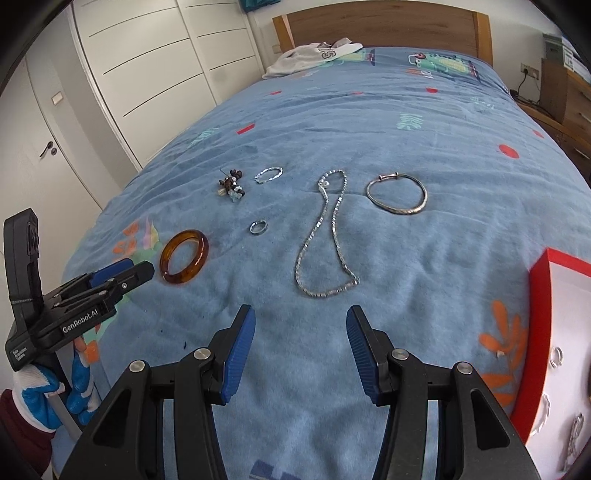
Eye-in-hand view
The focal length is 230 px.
Less than 1300 mm between the lens and the spot at pixel (265, 103)? Answer: Yes
I need to know which of the spot at pixel (312, 82) and the spot at pixel (125, 345) is farther from the camera. Answer: The spot at pixel (312, 82)
distance the spot at pixel (194, 339) and the spot at pixel (312, 82) Answer: 917 mm
How far off is the spot at pixel (194, 339) from whoever took this picture? Answer: 190 mm
What's the z-distance of the spot at pixel (332, 225) from the camera? Answer: 221 mm
Please tell me the depth of the spot at pixel (267, 68) as seen from the camera. Answer: 1095 mm
For this image, is the spot at pixel (395, 160) less than 200 mm away from the camera? Answer: No
Give an estimate of the distance between the spot at pixel (265, 103) and the spot at pixel (125, 345). Answer: 702 mm
